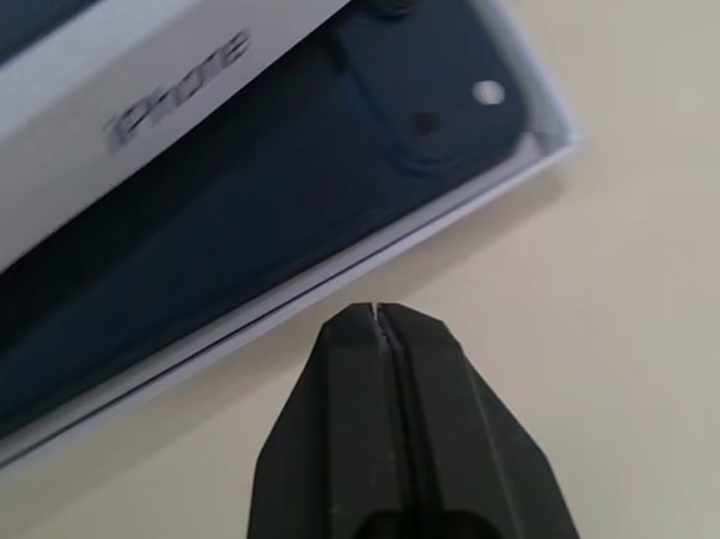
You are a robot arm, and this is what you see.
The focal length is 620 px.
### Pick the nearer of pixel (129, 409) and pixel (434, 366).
pixel (434, 366)

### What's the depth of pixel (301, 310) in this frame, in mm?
135mm

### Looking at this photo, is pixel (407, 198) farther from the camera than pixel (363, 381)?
yes

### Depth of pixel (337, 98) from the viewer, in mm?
145mm

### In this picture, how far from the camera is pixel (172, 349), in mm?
123mm

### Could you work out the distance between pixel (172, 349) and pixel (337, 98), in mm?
68mm

